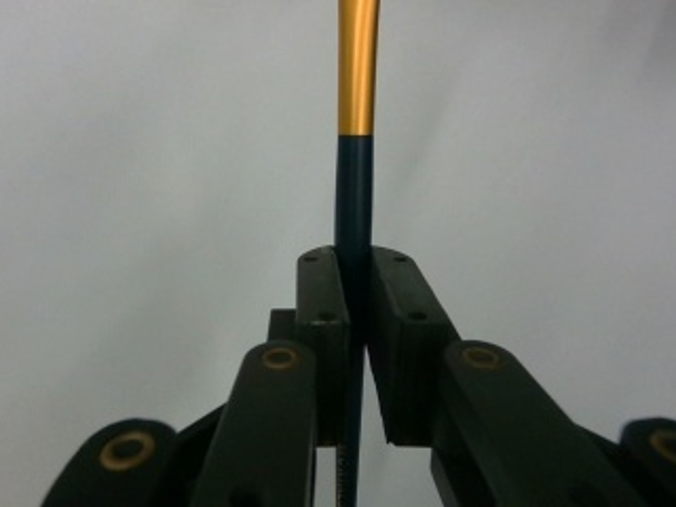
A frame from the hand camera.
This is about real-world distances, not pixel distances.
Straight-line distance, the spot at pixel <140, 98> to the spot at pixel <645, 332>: 0.228 m.
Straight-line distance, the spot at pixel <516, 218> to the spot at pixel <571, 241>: 0.025 m.
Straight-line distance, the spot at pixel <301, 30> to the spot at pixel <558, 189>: 0.132 m.
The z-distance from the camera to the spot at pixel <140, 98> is 0.186 m.
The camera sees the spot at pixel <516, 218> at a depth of 0.196 m.
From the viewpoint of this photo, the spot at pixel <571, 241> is 0.197 m away.
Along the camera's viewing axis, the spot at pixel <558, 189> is 0.201 m out.
